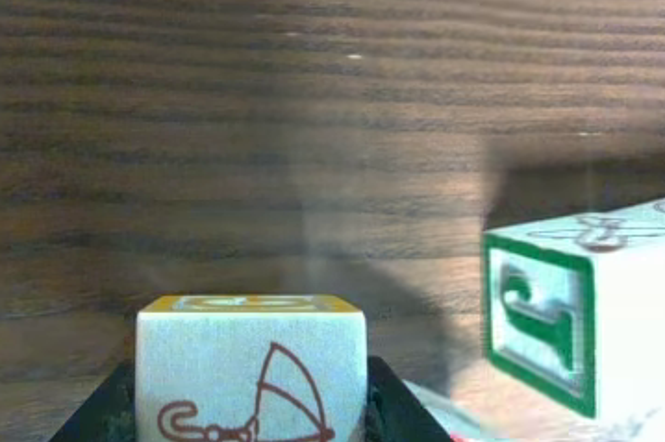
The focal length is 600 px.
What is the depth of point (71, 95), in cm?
9.8
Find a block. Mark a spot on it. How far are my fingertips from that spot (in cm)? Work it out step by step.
Where the fingertips would meet: at (241, 393), depth ~ 9.5 cm
Block: at (249, 361), depth ~ 7.9 cm
Ahead = object depth - fingertip depth = 7.9 - 9.5 = -1.6 cm
Right of the fingertips ~ 0.1 cm
Down from the fingertips ~ -1.0 cm
Distance = sqrt(ahead**2 + right**2 + down**2) = sqrt((-1.6)**2 + 0.1**2 + (-1.0)**2) = 1.9 cm
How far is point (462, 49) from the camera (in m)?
0.121
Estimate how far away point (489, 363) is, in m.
0.129
